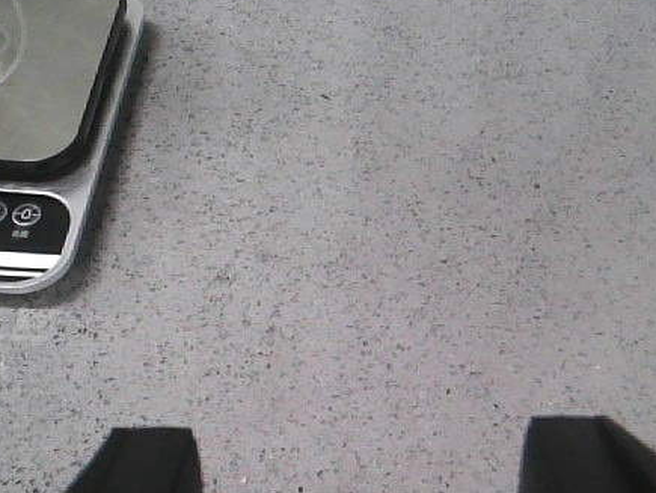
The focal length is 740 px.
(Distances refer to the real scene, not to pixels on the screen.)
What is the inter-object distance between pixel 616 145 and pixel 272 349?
0.227 meters

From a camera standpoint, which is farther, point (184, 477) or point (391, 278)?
point (391, 278)

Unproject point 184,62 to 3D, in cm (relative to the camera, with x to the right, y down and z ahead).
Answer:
(-8.2, -10.5, 43.3)

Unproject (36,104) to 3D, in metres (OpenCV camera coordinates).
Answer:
(-0.135, -0.066, 0.353)

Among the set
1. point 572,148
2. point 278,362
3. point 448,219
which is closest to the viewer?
point 278,362

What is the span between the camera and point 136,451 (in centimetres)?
9.9

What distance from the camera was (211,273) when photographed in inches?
13.51

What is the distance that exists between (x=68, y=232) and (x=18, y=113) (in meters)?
0.066

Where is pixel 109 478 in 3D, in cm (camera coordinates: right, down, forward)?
(-2.7, 2.9, 9.2)

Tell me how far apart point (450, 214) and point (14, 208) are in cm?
20.4

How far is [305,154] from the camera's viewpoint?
0.394m

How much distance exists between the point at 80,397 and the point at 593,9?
39.2 cm

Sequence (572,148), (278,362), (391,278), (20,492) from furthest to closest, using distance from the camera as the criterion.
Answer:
(572,148)
(391,278)
(278,362)
(20,492)

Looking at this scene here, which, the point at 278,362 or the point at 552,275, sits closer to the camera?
the point at 278,362

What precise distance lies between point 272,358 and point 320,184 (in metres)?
0.103

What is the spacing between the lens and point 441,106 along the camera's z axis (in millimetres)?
423

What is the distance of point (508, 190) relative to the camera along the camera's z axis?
15.19 inches

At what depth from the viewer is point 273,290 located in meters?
0.340

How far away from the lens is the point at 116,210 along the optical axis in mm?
363

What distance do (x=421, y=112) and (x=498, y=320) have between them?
0.139 metres

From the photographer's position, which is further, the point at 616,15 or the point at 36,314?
the point at 616,15

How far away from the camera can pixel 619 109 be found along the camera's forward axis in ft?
1.406

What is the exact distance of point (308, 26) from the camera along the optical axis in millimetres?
460
